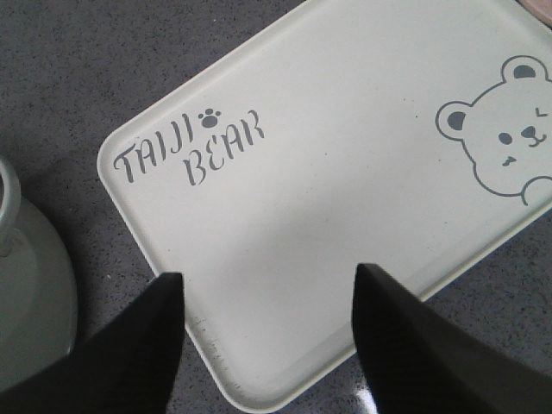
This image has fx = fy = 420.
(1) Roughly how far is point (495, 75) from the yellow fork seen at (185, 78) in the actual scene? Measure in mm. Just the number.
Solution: Can't see any yellow fork
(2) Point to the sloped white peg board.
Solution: Not found
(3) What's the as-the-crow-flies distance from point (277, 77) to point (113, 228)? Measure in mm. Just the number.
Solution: 198
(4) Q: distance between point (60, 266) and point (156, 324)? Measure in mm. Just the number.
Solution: 267
